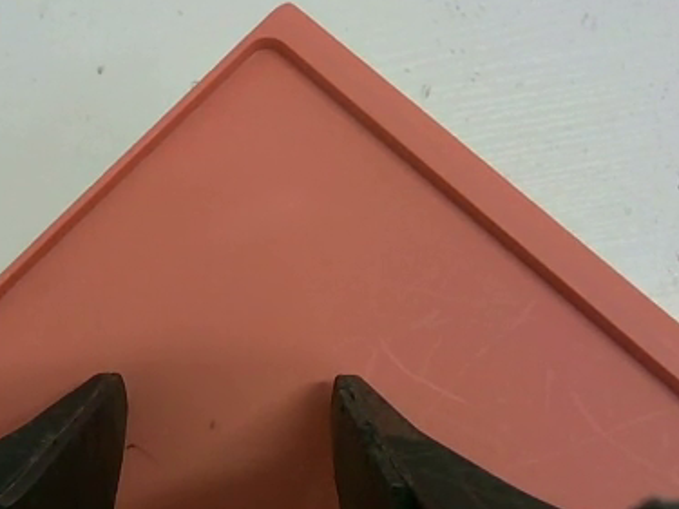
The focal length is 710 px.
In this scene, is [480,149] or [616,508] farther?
[480,149]

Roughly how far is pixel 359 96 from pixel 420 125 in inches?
0.59

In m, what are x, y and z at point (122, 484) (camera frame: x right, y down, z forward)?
(-0.046, 0.049, 0.144)

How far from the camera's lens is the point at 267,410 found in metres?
0.147

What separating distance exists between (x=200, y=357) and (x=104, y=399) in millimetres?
27

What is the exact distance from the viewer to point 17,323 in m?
0.146

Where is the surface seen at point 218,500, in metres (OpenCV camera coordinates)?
(-0.025, 0.052, 0.144)

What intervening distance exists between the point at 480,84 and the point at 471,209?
0.586 ft

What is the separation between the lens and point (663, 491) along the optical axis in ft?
0.490

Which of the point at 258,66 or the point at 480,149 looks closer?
the point at 258,66

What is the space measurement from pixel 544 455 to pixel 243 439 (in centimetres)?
6.2

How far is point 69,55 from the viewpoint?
30.9 cm

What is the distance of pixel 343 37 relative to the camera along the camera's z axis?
324mm

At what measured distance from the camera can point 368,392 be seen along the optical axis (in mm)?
131

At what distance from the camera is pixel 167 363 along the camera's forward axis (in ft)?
0.482

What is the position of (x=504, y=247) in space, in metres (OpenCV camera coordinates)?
(0.036, -0.001, 0.161)

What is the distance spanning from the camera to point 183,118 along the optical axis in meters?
0.158

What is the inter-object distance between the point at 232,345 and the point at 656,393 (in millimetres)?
89

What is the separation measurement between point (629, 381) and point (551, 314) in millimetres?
21

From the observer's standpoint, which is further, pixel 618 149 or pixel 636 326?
pixel 618 149

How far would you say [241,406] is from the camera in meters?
0.147
